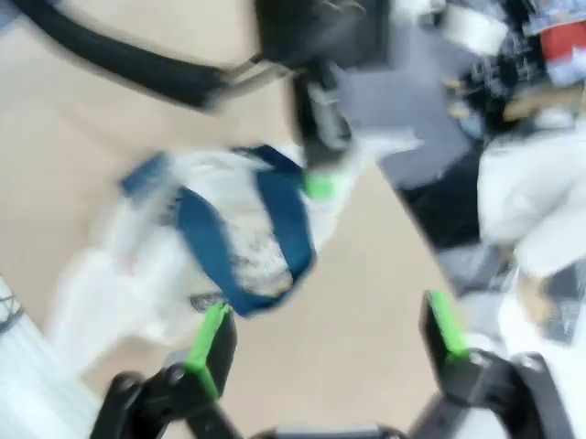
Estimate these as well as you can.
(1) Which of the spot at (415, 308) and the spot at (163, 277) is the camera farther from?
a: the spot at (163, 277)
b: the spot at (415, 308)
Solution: b
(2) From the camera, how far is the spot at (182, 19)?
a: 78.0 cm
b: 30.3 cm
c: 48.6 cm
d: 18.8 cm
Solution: c
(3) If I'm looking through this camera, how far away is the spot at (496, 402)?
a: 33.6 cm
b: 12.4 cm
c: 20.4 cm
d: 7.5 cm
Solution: d
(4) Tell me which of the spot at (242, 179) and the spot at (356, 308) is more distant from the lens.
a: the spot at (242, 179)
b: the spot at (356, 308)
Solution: b
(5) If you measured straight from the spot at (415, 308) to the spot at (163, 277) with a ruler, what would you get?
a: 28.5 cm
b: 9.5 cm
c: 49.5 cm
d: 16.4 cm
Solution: c
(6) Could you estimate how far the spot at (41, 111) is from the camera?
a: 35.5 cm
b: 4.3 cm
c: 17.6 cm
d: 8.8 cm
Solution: a
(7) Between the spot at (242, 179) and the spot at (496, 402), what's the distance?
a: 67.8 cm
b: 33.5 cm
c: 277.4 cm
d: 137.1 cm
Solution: b
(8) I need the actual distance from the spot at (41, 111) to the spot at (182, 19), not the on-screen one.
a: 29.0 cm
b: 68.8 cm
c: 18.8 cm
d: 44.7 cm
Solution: a
